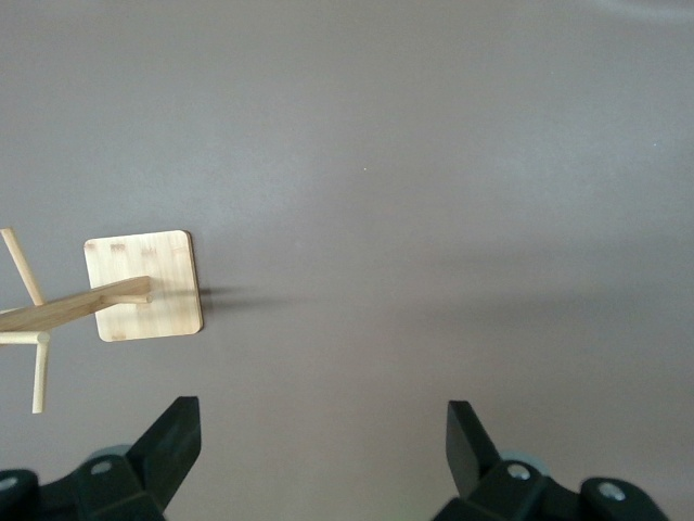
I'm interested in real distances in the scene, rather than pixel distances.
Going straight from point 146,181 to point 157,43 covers 20 centimeters.
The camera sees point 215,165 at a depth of 63 centimeters.
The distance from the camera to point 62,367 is 67 centimeters.
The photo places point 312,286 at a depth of 65 centimeters.
